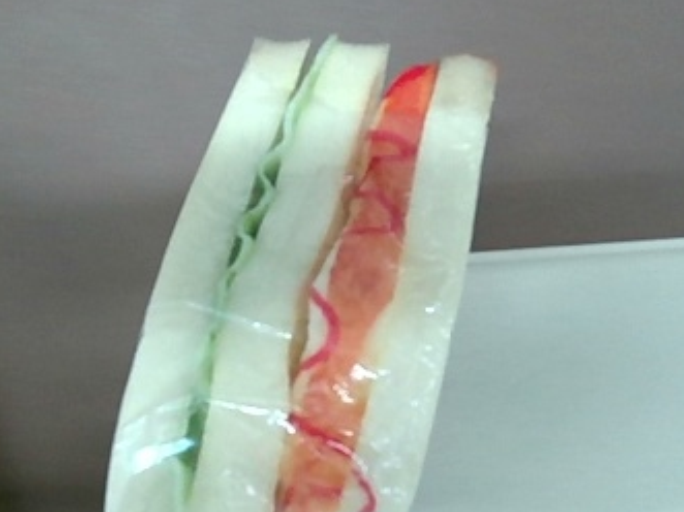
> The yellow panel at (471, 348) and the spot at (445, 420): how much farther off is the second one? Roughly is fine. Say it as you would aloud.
Not found
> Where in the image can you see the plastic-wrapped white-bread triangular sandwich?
(300, 424)
